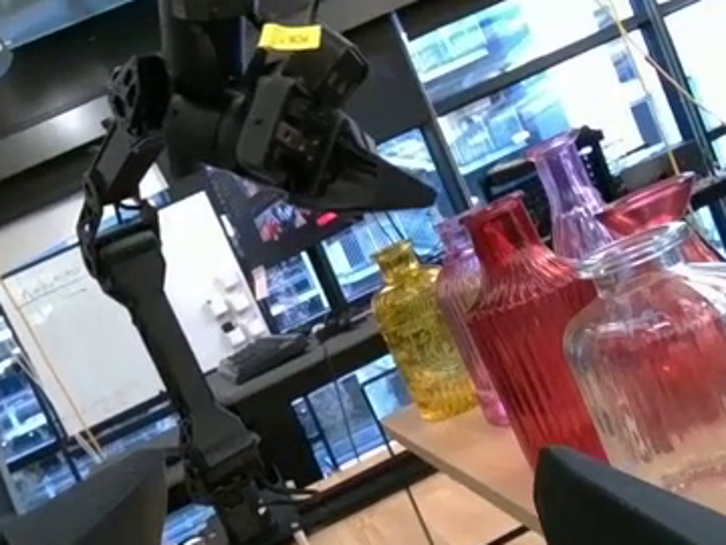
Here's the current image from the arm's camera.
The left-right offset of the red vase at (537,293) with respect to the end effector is 9 centimeters right.
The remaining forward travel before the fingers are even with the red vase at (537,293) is 17 centimeters.
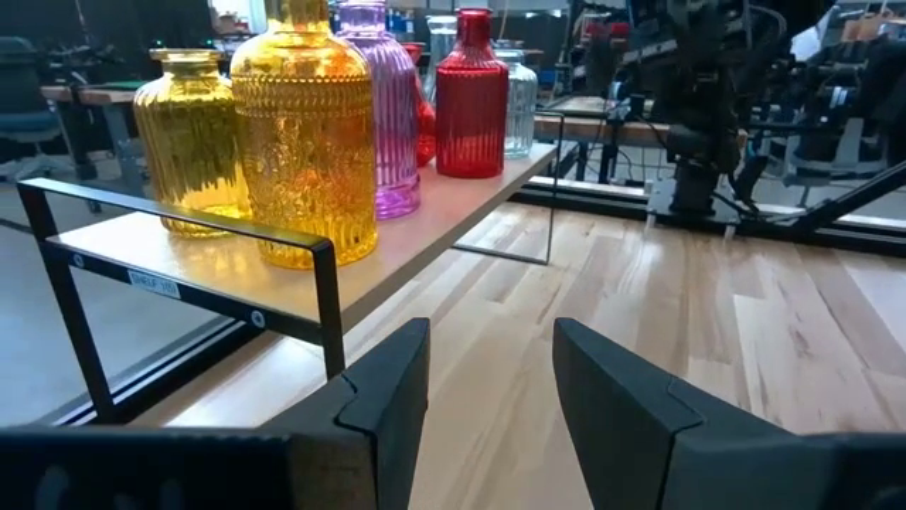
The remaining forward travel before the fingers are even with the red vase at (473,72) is 28 centimeters.
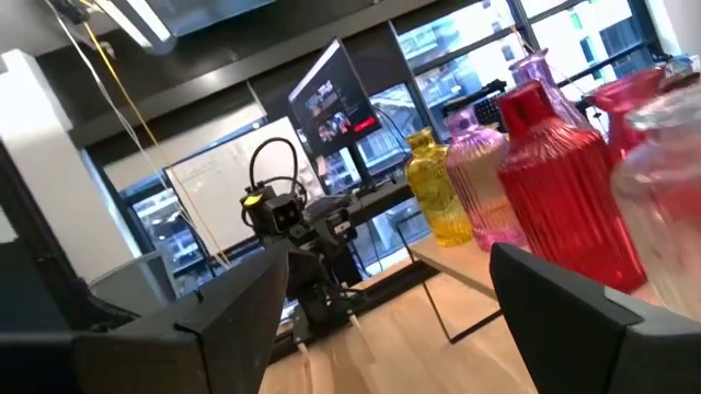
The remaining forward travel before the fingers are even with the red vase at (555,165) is 9 centimeters.
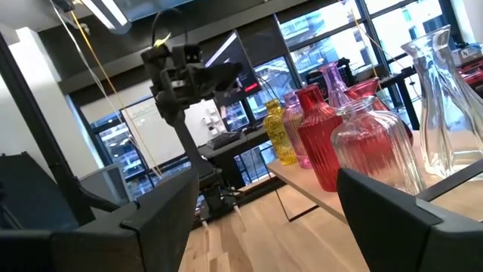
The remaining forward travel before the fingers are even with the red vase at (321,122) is 18 centimeters.
